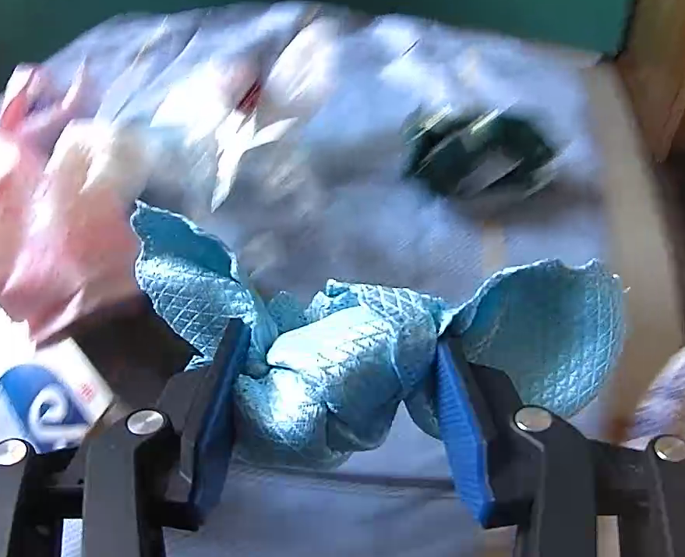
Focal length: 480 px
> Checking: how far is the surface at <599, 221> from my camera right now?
around 23.8 centimeters
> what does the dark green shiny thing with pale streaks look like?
a crumpled packet or wrapper
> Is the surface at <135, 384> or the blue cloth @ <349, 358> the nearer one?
the blue cloth @ <349, 358>
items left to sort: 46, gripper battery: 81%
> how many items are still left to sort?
there are 46 items left to sort.
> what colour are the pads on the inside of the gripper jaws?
blue
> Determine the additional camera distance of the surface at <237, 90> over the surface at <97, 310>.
around 7.8 centimeters
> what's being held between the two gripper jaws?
it's a knotted piece of textured, cloth-like material.
